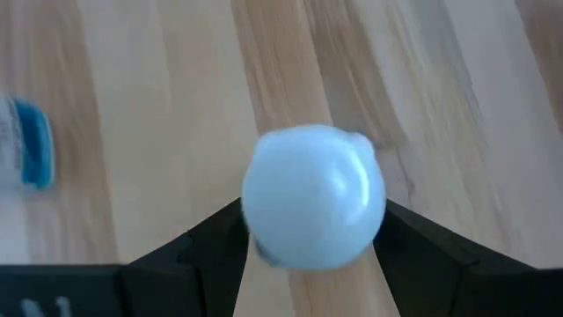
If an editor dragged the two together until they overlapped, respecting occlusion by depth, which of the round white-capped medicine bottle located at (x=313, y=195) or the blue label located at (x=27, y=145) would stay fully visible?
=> the round white-capped medicine bottle
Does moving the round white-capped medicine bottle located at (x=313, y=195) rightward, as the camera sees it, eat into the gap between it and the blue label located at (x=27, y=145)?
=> no
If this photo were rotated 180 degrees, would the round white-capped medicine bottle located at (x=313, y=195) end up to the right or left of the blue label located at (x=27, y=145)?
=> left
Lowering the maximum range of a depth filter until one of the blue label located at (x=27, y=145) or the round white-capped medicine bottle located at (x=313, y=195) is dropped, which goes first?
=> the blue label
